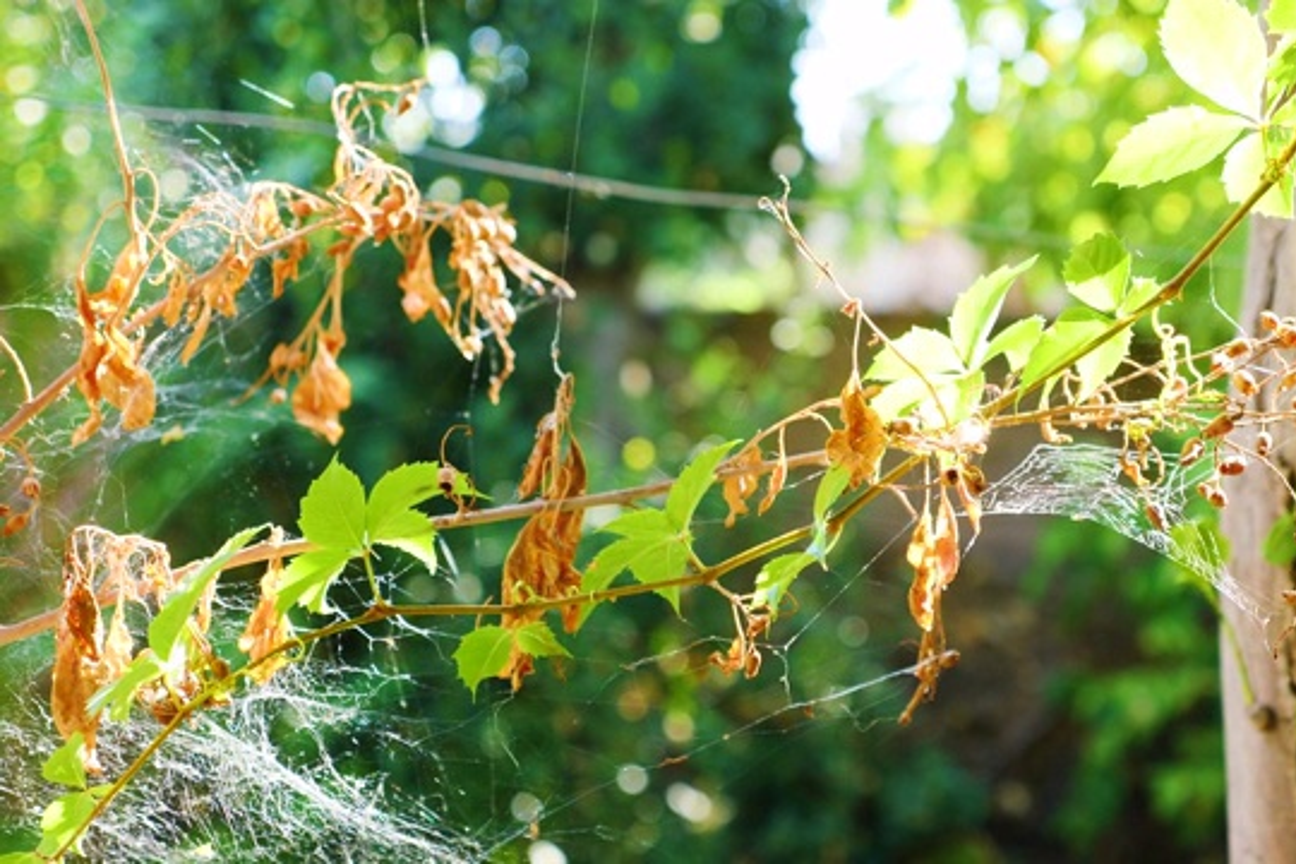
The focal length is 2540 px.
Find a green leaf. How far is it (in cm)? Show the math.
Location: (1170, 145)
Opposite edges: (1095, 178), (1242, 118)
Apparent size = sqrt((1242 - 1095)^2 + (178 - 118)^2) = 159 px
Real size ≈ 5.2 cm
Distance from the camera = focal length * real size / apparent size = 2540 * 5.2 / 159 = 83.1 cm
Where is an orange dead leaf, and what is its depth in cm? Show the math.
Location: (546, 531)
Opposite edges: (514, 690), (570, 378)
Apparent size = sqrt((570 - 514)^2 + (690 - 378)^2) = 317 px
Real size ≈ 10.9 cm
Distance from the camera = focal length * real size / apparent size = 2540 * 10.9 / 317 = 87.3 cm
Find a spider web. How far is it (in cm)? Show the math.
Location: (1124, 512)
Opposite edges: (1021, 462), (1282, 606)
Apparent size = sqrt((1282 - 1021)^2 + (606 - 462)^2) = 298 px
Real size ≈ 11.4 cm
Distance from the camera = focal length * real size / apparent size = 2540 * 11.4 / 298 = 97.2 cm
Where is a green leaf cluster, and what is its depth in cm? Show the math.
Location: (954, 354)
Opposite edges: (879, 414), (1033, 265)
Apparent size = sqrt((1033 - 879)^2 + (414 - 265)^2) = 214 px
Real size ≈ 6.9 cm
Distance from the camera = focal length * real size / apparent size = 2540 * 6.9 / 214 = 81.9 cm
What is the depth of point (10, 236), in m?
1.408
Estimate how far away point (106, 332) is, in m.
0.878
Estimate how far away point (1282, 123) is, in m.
0.823
